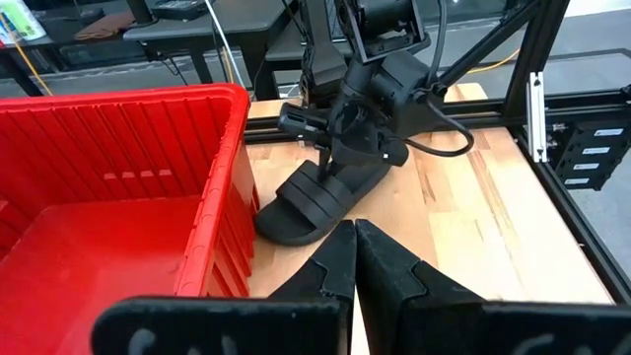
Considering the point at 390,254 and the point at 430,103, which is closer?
the point at 390,254

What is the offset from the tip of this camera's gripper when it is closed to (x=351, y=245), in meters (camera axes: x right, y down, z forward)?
(-0.001, -0.002, -0.024)

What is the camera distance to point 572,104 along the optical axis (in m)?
0.624

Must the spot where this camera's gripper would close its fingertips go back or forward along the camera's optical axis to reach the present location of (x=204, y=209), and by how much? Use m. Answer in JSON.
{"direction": "forward", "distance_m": 0.177}

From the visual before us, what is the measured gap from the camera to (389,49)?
33.8cm

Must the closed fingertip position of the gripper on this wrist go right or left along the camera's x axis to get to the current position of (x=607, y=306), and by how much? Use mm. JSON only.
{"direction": "right", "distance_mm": 22}

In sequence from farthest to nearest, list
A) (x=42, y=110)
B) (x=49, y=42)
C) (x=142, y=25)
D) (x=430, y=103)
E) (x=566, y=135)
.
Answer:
1. (x=49, y=42)
2. (x=142, y=25)
3. (x=566, y=135)
4. (x=42, y=110)
5. (x=430, y=103)

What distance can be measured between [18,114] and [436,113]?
57.5cm

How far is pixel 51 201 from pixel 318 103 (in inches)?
20.65

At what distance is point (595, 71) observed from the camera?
2222 mm

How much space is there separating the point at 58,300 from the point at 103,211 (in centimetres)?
16.6

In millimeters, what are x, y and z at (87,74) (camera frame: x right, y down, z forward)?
(-2411, -1113, 3293)

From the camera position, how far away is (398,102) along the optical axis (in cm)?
32.2

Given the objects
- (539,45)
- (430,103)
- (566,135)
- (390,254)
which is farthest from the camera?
(566,135)

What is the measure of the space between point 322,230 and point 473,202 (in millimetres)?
244

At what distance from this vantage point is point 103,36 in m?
1.657

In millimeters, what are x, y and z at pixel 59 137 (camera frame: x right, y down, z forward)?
(-399, -67, 486)

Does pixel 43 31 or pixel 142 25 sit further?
pixel 43 31

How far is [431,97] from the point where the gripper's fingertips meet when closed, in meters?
0.270

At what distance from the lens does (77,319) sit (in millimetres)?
431

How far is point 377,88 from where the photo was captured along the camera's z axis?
0.345 m

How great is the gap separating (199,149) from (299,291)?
0.493 m

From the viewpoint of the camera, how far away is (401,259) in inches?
2.98

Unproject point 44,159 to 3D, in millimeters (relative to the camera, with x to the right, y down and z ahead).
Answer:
(-444, -35, 512)

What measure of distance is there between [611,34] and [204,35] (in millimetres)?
3299

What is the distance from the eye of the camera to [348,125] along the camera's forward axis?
395mm

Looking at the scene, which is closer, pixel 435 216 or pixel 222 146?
pixel 222 146
